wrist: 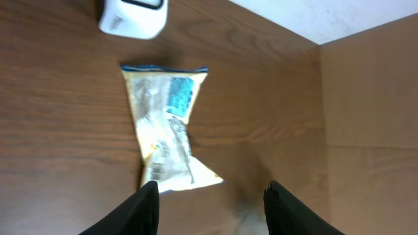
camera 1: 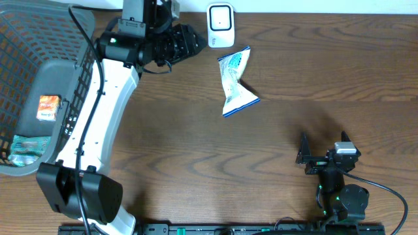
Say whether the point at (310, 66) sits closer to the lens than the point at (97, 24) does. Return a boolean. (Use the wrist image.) false
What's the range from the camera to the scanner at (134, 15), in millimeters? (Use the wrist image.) about 291 mm
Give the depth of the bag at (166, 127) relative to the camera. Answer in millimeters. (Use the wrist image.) about 321 mm
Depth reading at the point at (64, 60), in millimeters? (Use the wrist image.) about 286 mm
